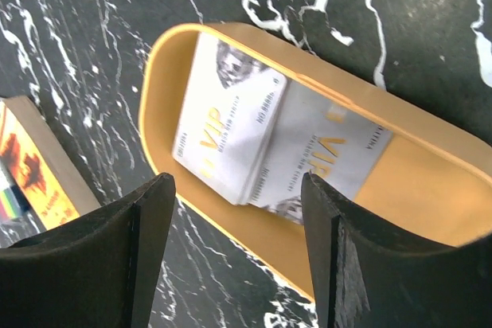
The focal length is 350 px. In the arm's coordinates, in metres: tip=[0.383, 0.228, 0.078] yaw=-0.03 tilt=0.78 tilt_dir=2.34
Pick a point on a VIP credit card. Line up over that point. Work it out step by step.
VIP credit card: pixel (235, 85)
Going straight down, the gripper lands at: (282, 151)
Gap right in the image ≈ -0.023 m
Gap up in the image ≈ 0.033 m
Image right, in the arm's axes = (cos(yaw), sin(yaw)) = (cos(-0.03), sin(-0.03)) = (1.000, -0.030)
Image up, in the arm's axes = (-sin(yaw), cos(yaw)) = (0.030, 1.000)
Move = gap right × image right + gap up × image up = -0.023 × (1.000, -0.030) + 0.033 × (0.030, 1.000) = (-0.022, 0.034) m
Goal = tip + move = (0.383, 0.228) + (-0.022, 0.034) = (0.361, 0.262) m
Distance to move = √((-0.022)² + 0.034²) = 0.040 m
Already lined up (within 0.02 m)? 0.040 ≥ 0.02, so no
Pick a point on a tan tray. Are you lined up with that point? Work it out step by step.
Tan tray: pixel (442, 186)
Going straight down, the gripper lands at: (282, 151)
Gap right in the image ≈ 0.073 m
Gap up in the image ≈ -0.009 m
Image right, in the arm's axes = (cos(yaw), sin(yaw)) = (cos(-0.03), sin(-0.03)) = (1.000, -0.030)
Image up, in the arm's axes = (-sin(yaw), cos(yaw)) = (0.030, 1.000)
Move = gap right × image right + gap up × image up = 0.073 × (1.000, -0.030) + (-0.009) × (0.030, 1.000) = (0.073, -0.011) m
Goal = tip + move = (0.383, 0.228) + (0.073, -0.011) = (0.456, 0.217) m
Distance to move = √(0.073² + (-0.011)²) = 0.074 m
Lined up (within 0.02 m)? 0.074 ≥ 0.02, so no
